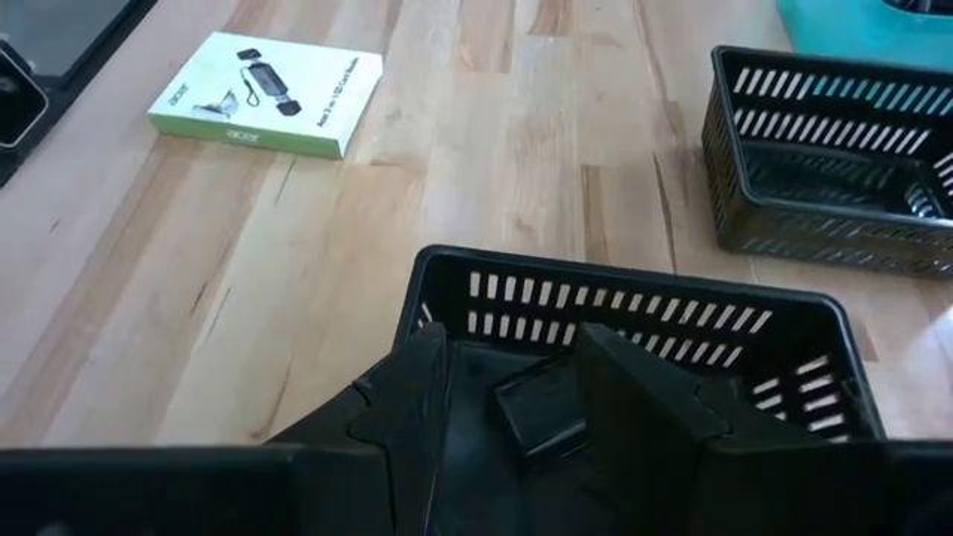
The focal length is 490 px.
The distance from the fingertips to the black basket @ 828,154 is 27.6 cm.
